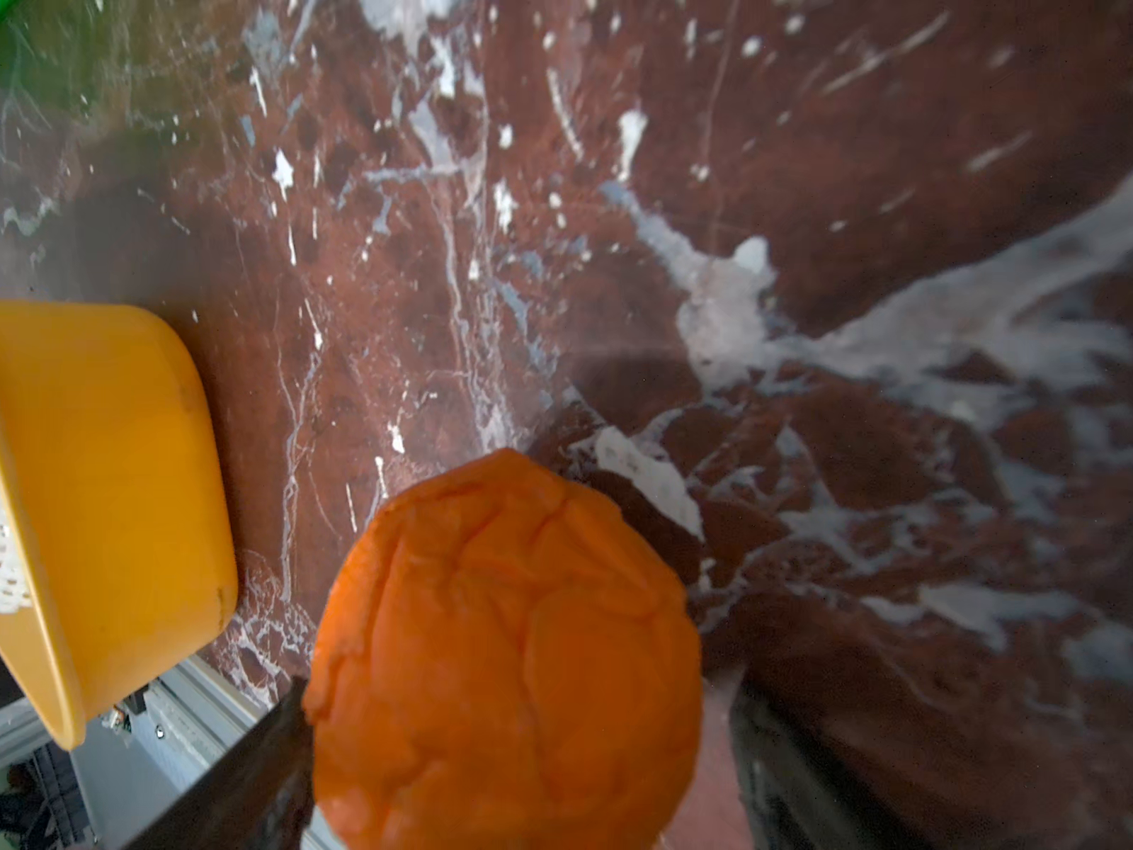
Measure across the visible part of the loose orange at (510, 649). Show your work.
Actual size ≈ 6.5 cm
Endpoints: (314, 649), (700, 649)
Apparent size = 700 - 314 = 386 px
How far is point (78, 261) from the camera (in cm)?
24.8
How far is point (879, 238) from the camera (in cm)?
6.9
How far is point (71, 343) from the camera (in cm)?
16.1
